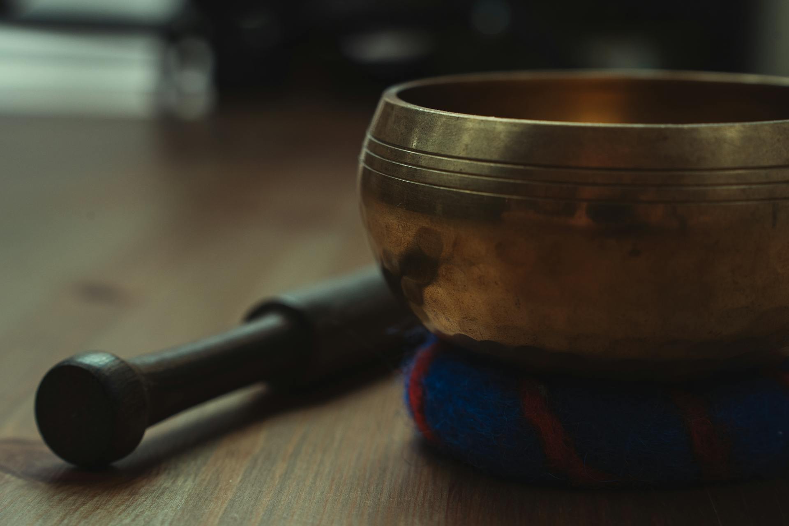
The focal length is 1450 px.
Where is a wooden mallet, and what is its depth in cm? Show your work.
Pixel: (215, 365)
Opposite edges: (39, 428), (402, 305)
Span in pixels = √((402 − 39)² + (428 − 305)²) = 383 px
Real span ≈ 9.5 cm
Distance = focal length × real span ÷ span in pixels = 1450 × 9.5 ÷ 383 = 36.0 cm
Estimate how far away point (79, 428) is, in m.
0.333
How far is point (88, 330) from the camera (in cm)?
43.7
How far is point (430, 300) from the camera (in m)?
0.325
